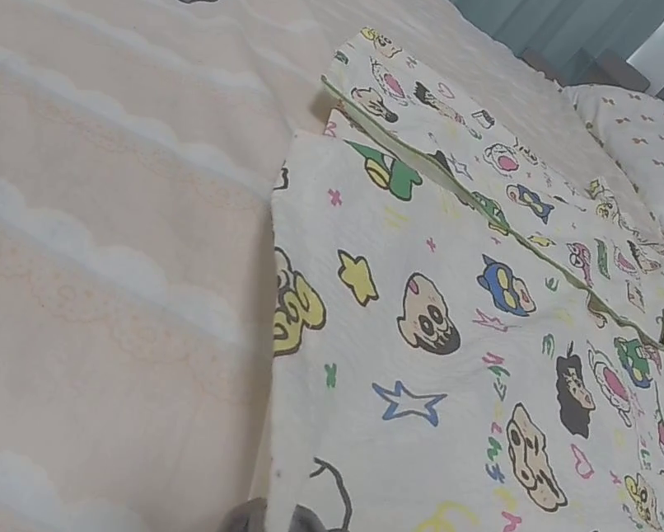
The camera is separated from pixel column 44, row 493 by 8.9 centimeters.
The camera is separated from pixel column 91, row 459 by 9.9 centimeters.
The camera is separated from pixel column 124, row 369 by 11.6 centimeters.
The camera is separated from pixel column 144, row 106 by 19.1 centimeters.
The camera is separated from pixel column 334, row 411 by 12.7 centimeters.
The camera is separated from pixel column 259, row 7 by 35.5 centimeters.
